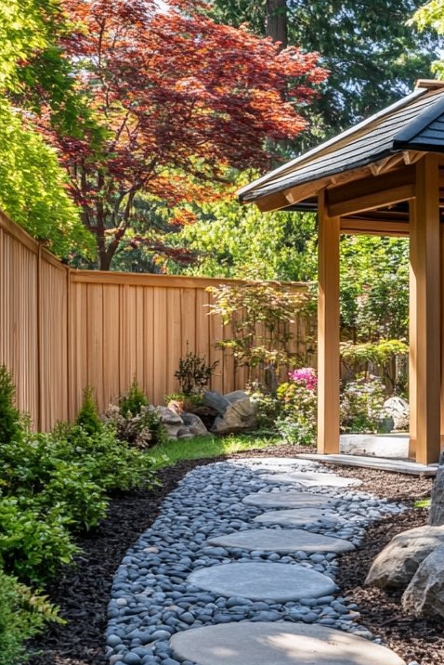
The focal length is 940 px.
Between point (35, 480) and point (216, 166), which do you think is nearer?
point (35, 480)

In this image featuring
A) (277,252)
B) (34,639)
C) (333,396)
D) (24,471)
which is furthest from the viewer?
(277,252)

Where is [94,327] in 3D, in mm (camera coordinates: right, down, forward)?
(-1472, -56, 10913)

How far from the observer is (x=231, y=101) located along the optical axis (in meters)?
12.5

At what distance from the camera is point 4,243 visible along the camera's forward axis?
596 centimetres

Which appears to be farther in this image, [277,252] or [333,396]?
[277,252]

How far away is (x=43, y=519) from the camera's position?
4.59 meters

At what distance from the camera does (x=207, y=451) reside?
9.33 metres

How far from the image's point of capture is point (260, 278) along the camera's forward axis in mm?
13156

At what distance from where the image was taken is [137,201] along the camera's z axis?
1959 cm

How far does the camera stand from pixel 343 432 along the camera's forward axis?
1025 cm

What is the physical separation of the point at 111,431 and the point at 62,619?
4147 mm

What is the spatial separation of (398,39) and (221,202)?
715 centimetres

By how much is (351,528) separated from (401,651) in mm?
2112

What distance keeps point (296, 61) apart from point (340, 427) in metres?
5.83

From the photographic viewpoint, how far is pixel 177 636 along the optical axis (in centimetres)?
335

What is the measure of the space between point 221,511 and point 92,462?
2.88 ft

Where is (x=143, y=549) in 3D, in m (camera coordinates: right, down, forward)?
(-0.41, 1.12, 4.85)

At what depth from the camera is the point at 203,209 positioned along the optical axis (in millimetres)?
17498

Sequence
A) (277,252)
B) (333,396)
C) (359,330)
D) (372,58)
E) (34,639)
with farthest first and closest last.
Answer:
(372,58) > (277,252) > (359,330) > (333,396) > (34,639)

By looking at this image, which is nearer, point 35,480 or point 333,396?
point 35,480

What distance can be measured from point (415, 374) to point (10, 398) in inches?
140

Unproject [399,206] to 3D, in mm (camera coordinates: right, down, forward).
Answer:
(1780, -1257, 9374)
